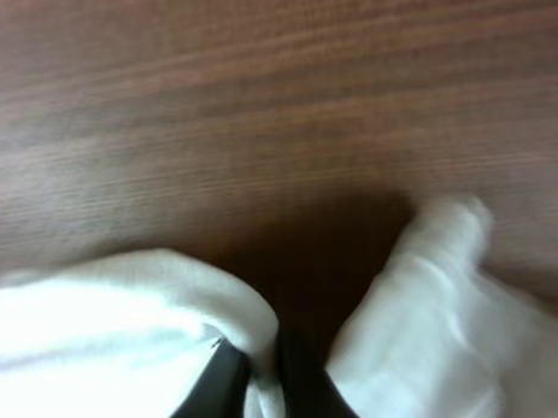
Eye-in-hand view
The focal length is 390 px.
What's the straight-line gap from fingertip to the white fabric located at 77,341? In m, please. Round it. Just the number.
0.11
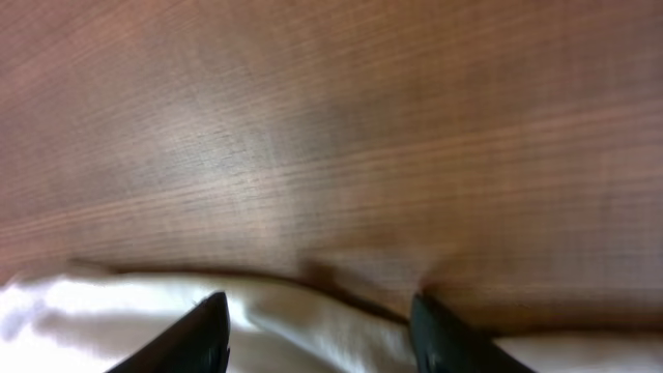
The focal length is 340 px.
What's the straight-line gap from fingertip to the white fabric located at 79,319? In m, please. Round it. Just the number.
0.14
